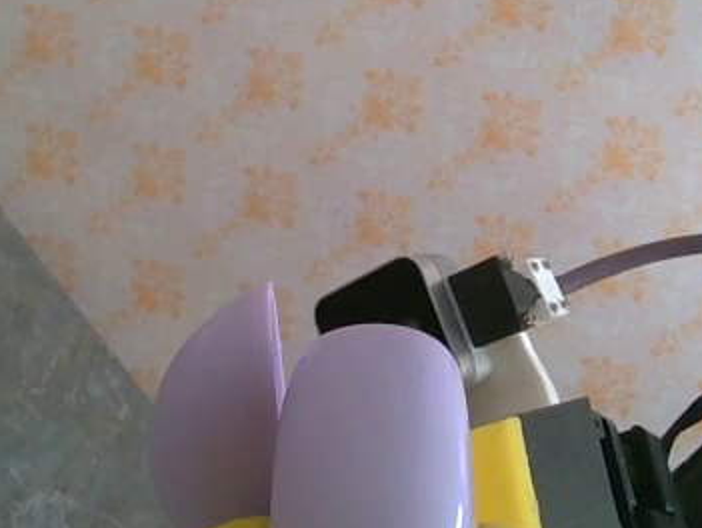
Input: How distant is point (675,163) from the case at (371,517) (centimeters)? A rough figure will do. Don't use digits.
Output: fifty-nine centimetres
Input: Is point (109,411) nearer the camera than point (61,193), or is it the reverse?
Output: point (109,411)
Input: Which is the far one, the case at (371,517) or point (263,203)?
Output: point (263,203)
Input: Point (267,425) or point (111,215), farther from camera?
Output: point (111,215)
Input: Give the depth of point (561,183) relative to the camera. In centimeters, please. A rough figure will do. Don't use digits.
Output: sixty-one centimetres
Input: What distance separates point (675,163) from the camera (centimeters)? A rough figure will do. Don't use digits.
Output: fifty-nine centimetres
